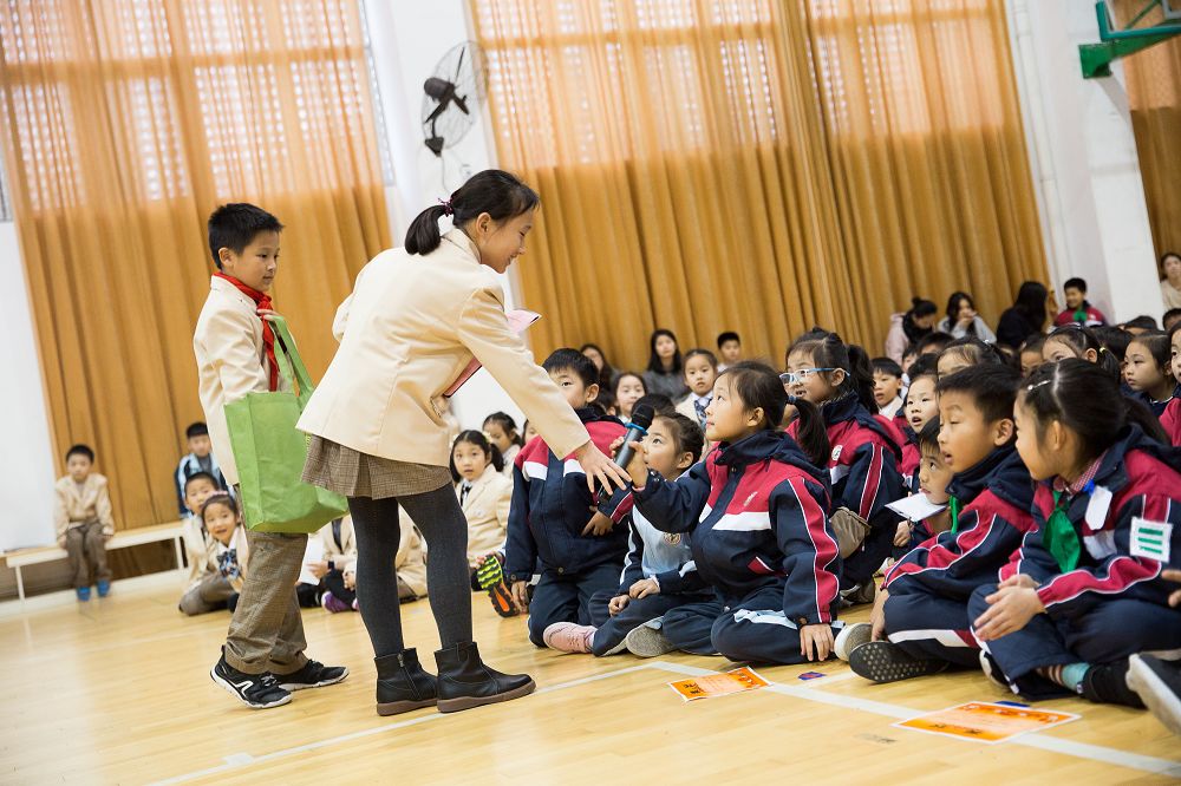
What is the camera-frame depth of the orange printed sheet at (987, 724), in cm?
190.9
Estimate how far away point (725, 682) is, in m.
2.477
